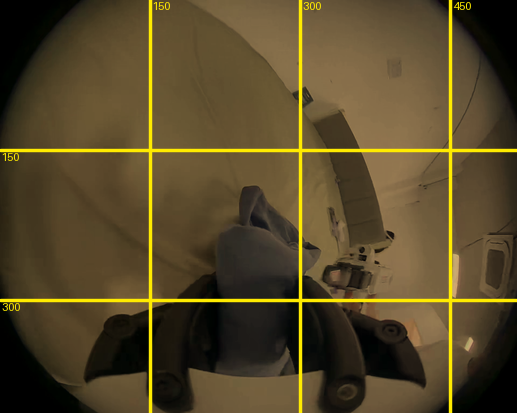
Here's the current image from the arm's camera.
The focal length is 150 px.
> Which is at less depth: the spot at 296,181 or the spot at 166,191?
The spot at 166,191.
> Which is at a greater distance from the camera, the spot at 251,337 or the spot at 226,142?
The spot at 226,142.
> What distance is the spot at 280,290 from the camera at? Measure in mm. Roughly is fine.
About 84 mm.
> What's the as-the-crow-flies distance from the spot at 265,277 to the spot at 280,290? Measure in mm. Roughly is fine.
About 13 mm.
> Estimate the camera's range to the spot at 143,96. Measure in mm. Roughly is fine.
About 98 mm.
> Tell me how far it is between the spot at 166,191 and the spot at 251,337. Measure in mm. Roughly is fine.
About 128 mm.
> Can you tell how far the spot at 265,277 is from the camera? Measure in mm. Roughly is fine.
About 86 mm.
